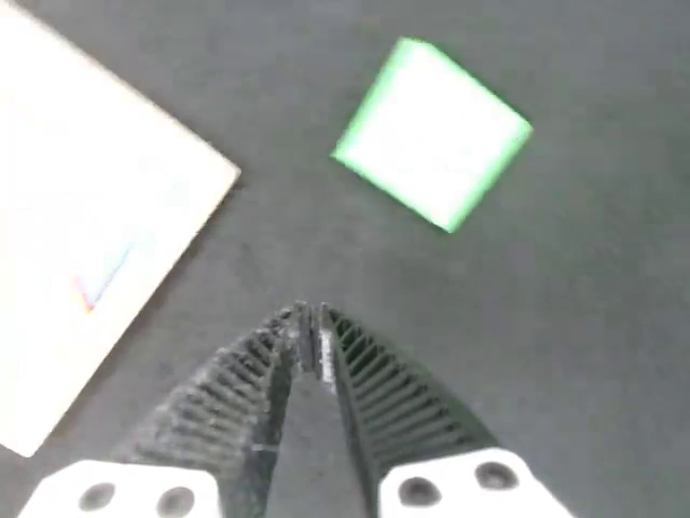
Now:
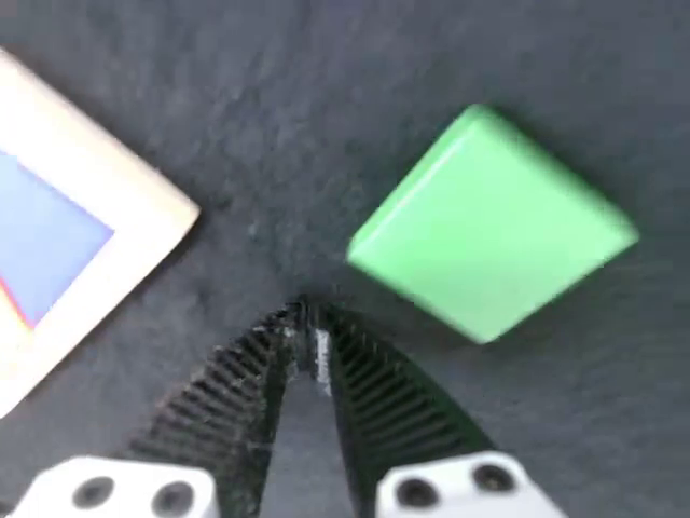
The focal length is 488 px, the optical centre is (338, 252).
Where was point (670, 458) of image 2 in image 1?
[651, 326]
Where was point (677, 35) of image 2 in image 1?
out of view
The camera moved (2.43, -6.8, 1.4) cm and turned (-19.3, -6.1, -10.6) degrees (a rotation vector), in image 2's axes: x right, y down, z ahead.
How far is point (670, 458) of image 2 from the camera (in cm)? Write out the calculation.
Match in image 1: (651, 326)
Lens distortion: small
With the camera's turn undone = (651, 326) rotated by (19.3, 6.1, 10.6) degrees = (719, 226)
Parallax in y = 226 - 458 = -232 px
Pixels from centre = 226 - 252 = -26 px
Depth = (focal length × move down - pixels from centre × move ahead) / parallax = (488 × (-6.8) - (-26) × 1.4) / (-232) = (-3318.4 - (-36.4)) / (-232) = -3282 / (-232) = 14.1 cm
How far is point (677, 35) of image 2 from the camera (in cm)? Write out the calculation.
Match in image 1: out of view, so can't triangulate
Depth ≈ 7.7 cm
